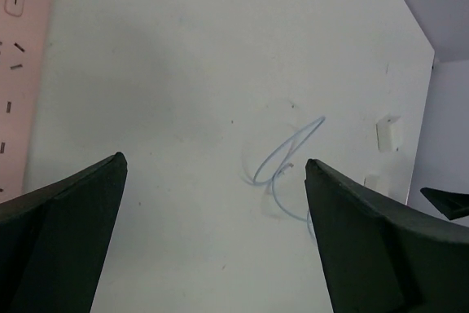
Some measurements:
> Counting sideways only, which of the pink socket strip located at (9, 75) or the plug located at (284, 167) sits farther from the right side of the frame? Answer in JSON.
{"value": "the pink socket strip"}
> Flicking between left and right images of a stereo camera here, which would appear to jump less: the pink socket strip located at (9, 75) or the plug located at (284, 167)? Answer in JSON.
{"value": "the plug"}
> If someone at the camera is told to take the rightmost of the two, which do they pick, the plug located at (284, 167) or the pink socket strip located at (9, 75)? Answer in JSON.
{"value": "the plug"}
